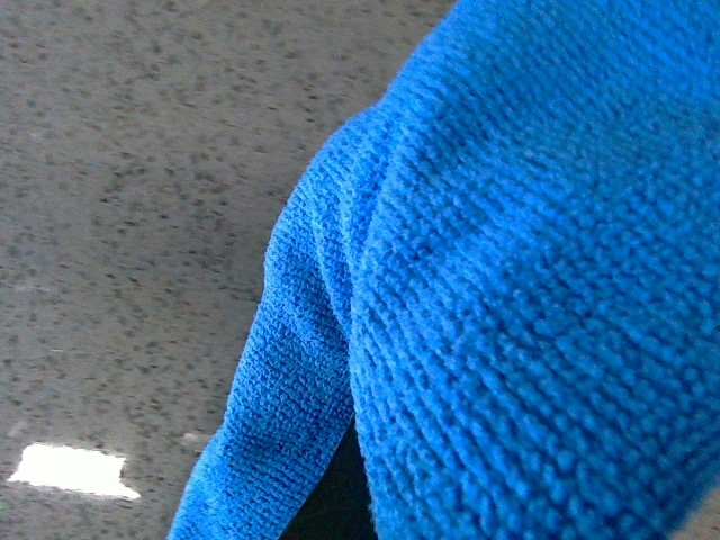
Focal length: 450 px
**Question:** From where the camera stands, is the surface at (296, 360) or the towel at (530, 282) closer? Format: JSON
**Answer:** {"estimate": "towel at (530, 282)"}

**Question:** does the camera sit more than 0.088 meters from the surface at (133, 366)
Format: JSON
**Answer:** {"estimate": true}

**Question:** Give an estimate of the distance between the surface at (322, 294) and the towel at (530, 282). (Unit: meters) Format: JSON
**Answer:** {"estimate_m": 0.045}

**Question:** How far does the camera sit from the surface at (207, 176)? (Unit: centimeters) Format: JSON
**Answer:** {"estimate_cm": 14.3}

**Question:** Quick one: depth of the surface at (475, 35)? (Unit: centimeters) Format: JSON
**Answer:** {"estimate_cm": 8.1}

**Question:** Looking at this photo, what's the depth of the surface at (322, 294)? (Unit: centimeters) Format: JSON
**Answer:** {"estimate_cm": 9.3}

